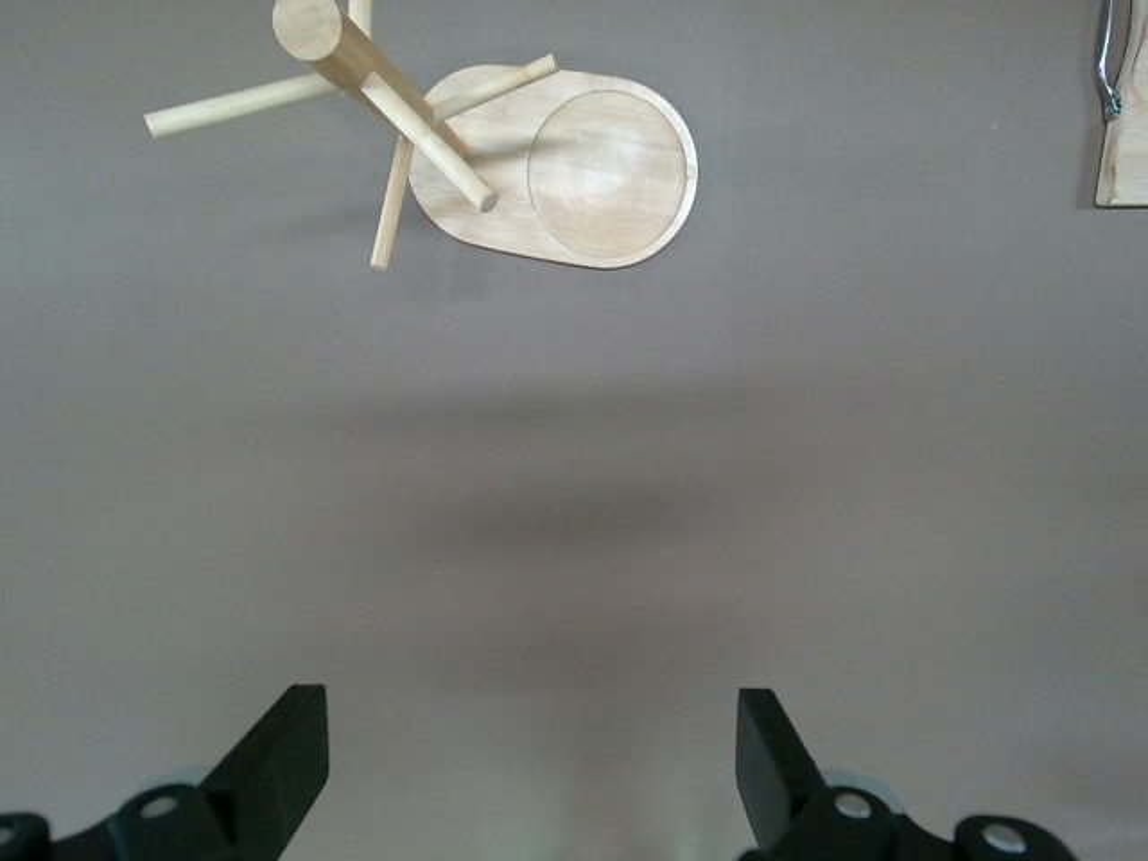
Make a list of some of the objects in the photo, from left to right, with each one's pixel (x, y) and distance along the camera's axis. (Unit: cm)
wooden mug tree: [535, 160]; 51.5 cm
wooden board: [583, 169]; 51.5 cm

